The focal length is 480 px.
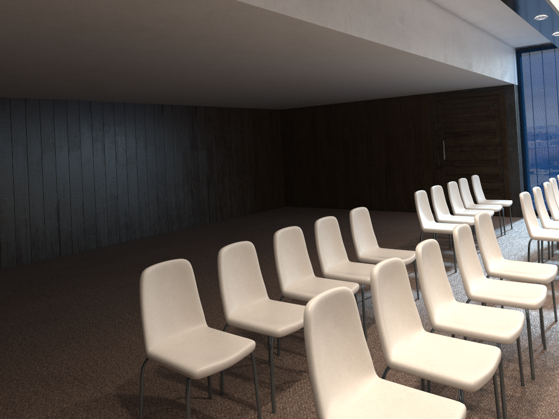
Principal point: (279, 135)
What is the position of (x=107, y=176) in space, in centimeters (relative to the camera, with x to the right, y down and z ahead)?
(-296, 70, 821)

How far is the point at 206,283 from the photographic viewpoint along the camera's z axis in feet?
18.2

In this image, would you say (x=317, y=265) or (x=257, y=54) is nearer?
(x=257, y=54)

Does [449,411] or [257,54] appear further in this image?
[257,54]

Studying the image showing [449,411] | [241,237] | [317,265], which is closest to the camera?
[449,411]

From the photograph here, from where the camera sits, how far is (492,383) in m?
2.98

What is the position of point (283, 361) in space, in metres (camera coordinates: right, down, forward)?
(0.03, 1.63, 3.44)

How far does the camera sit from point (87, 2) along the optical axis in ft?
9.29

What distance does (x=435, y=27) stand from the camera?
5705mm

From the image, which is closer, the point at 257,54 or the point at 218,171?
the point at 257,54

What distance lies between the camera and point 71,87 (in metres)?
6.31

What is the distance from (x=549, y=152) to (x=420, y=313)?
19.3ft

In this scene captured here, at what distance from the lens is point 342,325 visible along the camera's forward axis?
2.16m

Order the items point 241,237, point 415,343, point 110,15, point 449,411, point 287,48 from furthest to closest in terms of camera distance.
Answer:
1. point 241,237
2. point 287,48
3. point 110,15
4. point 415,343
5. point 449,411

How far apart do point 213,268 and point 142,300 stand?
12.0 ft

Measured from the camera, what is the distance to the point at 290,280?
3694 mm

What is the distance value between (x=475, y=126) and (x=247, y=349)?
7.88m

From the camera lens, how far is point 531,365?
301 cm

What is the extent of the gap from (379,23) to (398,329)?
9.42 feet

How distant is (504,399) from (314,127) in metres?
9.15

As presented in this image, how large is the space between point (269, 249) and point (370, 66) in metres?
3.16

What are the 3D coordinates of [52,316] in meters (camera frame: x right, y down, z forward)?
(-2.22, 1.77, 4.67)

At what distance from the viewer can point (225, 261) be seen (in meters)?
3.18
